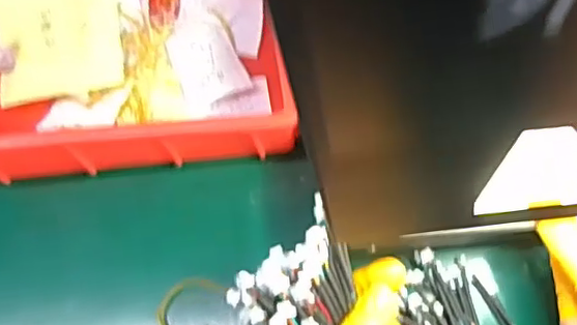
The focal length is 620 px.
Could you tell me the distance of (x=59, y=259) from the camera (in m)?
0.373

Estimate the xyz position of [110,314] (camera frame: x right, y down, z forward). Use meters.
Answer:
(-0.097, 0.085, 0.363)

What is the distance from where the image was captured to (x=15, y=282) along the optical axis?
0.373 metres

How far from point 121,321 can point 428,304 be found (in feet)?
0.562

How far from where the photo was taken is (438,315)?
12.49 inches

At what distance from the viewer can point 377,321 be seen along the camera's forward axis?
261 mm

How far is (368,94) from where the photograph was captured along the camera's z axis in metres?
0.431

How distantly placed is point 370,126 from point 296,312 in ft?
0.620

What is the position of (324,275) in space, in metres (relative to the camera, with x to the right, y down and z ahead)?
(0.016, 0.050, 0.274)

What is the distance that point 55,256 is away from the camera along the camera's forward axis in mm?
373

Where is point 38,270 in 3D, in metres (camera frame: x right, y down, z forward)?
(-0.136, 0.061, 0.372)

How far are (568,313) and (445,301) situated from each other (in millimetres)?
68

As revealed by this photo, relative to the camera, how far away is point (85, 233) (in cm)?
37.5

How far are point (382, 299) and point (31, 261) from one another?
212 millimetres

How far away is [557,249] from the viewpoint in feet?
0.860

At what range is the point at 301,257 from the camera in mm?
275
